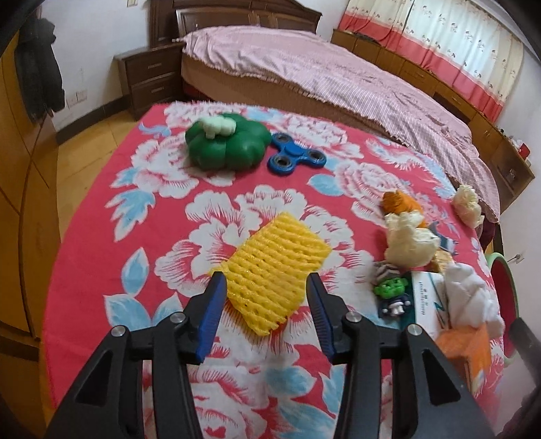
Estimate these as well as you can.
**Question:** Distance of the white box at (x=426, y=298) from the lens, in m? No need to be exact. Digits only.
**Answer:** 0.13

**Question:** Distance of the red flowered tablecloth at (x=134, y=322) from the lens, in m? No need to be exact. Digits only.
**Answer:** 0.11

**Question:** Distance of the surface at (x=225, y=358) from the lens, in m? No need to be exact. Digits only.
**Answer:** 0.11

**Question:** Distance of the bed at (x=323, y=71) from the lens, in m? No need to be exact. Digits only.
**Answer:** 0.73

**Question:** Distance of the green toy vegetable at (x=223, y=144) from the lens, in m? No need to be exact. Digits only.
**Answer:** 0.19

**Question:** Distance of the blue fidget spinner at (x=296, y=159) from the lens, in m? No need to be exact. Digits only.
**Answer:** 0.22

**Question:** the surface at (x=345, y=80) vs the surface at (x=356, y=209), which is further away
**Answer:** surface at (x=345, y=80)

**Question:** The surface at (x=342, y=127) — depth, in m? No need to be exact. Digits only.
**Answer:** 0.31

